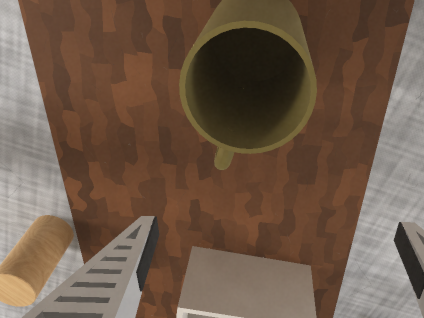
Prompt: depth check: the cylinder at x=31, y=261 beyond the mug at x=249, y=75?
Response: yes

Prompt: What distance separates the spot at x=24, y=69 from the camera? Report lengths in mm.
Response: 340 millimetres

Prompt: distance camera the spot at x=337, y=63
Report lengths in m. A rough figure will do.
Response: 0.30 metres

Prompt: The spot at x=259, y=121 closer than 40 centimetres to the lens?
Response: yes

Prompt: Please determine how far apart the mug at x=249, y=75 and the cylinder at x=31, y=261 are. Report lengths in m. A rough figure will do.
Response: 0.25 metres

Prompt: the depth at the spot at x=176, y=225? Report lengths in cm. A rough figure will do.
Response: 40 centimetres

